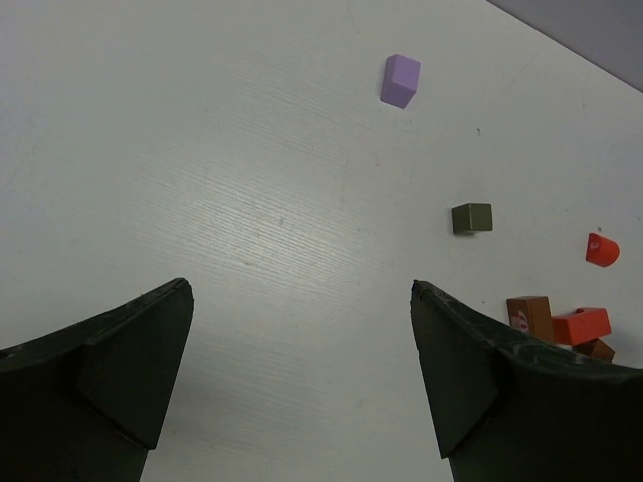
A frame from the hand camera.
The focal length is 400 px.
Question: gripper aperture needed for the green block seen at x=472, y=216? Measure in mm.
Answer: Roughly 39 mm

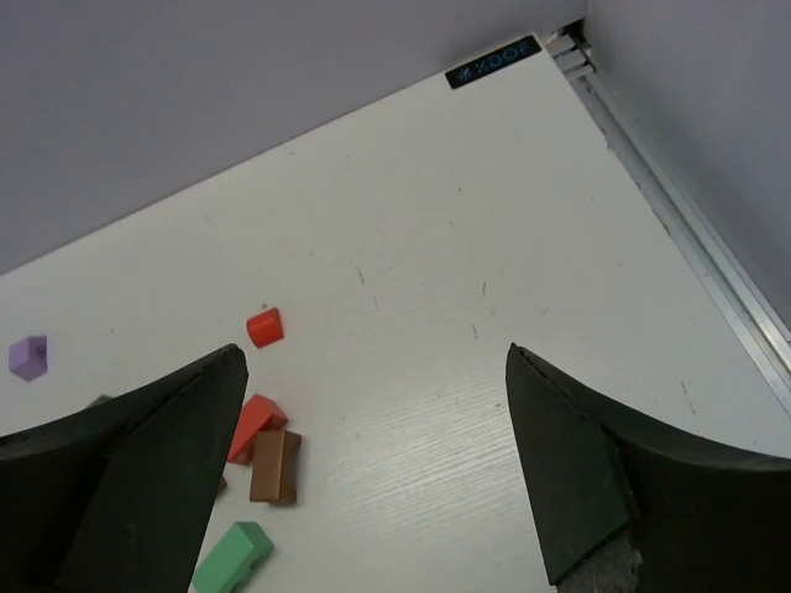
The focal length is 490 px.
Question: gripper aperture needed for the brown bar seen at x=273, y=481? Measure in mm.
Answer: Roughly 36 mm

